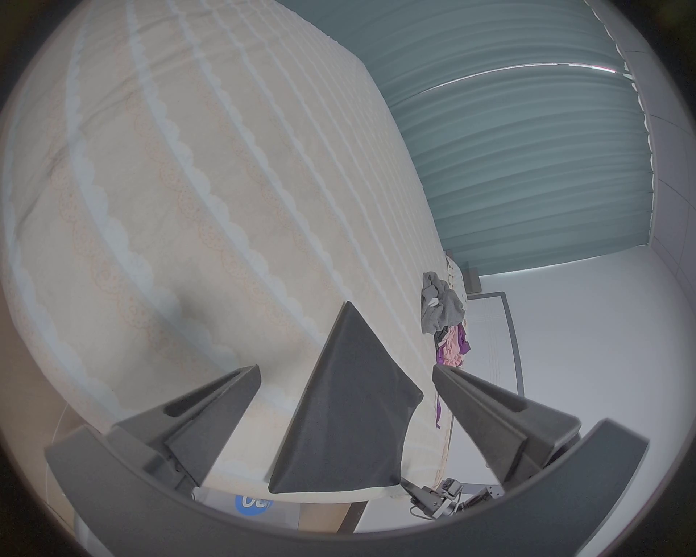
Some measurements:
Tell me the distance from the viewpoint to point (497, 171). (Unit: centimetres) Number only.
104.0

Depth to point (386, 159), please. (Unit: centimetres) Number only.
54.7

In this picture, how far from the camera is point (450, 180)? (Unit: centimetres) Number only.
124.4

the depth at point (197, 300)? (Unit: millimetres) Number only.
111

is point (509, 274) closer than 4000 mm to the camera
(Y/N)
Y.

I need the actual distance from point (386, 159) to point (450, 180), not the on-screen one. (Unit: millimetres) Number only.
1037

